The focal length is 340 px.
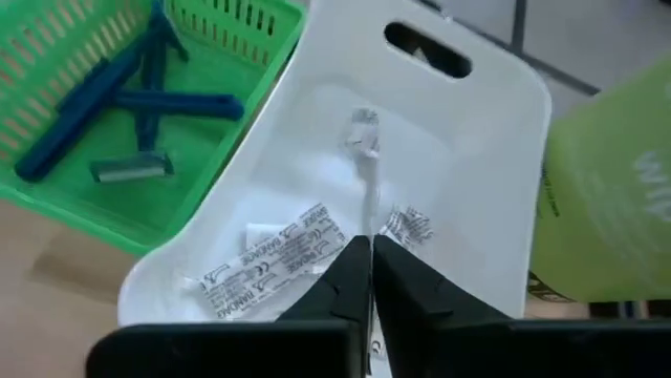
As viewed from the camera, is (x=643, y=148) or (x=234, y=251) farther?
(x=234, y=251)

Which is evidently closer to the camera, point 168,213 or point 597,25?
point 168,213

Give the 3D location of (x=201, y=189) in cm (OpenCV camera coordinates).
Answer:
(-5.7, 0.0, 13.9)

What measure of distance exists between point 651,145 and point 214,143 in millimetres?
208

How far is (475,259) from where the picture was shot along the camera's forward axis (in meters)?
0.18

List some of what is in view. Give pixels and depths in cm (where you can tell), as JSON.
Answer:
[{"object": "white bin", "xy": [472, 179], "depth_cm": 22.2}, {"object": "green basket", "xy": [63, 200]}, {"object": "thin silvery tube", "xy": [366, 158], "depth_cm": 22.9}]

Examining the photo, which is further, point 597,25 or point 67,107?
point 597,25

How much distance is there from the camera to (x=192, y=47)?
0.716 ft

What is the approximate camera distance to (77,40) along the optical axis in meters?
0.18

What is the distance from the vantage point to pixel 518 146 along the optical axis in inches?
7.42

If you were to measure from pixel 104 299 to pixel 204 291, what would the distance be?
4.7 cm

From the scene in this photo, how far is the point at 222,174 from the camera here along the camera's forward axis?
14.3 centimetres

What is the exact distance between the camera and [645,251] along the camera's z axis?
136 millimetres

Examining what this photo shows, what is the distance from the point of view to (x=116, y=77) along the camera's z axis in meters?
0.18

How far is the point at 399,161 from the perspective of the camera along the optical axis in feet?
0.77

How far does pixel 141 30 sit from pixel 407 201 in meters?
0.20

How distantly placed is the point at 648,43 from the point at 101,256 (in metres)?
2.98

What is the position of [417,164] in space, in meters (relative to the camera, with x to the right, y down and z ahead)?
(0.054, -0.017, 0.239)
